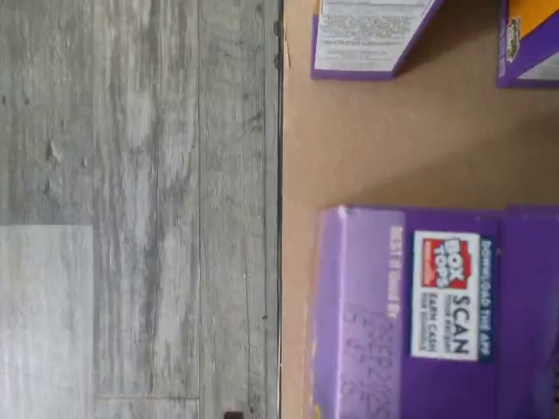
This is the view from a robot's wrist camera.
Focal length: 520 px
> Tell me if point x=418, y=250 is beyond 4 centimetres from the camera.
yes
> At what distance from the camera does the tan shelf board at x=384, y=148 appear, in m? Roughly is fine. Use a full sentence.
Seen from the camera, the tan shelf board at x=384, y=148 lies at a depth of 0.30 metres.
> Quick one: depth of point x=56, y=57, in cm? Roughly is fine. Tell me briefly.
Point x=56, y=57 sits 38 centimetres from the camera.
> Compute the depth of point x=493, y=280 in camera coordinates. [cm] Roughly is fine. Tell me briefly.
Looking through the camera, point x=493, y=280 is about 10 centimetres away.
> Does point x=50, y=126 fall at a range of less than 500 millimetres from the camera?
yes
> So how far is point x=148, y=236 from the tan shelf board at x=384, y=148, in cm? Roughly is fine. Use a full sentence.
Measured in 3D, the distance from point x=148, y=236 to the tan shelf board at x=384, y=148 is 18 centimetres.
